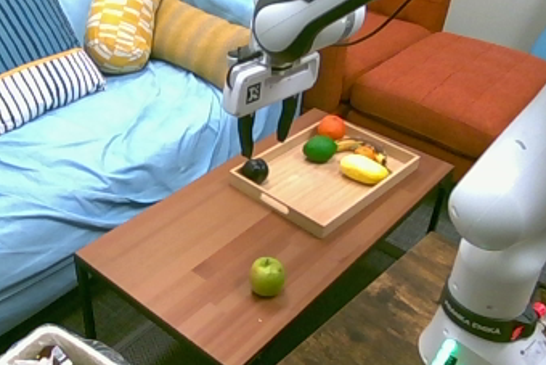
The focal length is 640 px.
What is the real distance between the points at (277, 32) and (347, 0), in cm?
10.7
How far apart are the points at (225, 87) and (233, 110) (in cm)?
3.8
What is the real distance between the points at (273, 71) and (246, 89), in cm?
5.8
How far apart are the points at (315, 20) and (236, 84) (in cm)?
20.5
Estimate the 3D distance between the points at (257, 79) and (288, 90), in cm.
8.6
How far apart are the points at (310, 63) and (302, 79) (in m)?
0.030
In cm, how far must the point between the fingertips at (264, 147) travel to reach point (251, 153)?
4.7
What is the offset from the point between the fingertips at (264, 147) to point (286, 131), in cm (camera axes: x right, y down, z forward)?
4.1, -2.9, 0.5
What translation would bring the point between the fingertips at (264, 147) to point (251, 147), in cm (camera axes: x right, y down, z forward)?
-2.7, 0.2, -4.6
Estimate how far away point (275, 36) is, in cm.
85.9
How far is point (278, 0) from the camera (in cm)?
84.7
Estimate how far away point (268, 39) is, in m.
0.868
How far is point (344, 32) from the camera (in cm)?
91.7
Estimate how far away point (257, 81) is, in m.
1.023
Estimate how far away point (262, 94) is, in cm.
104.2
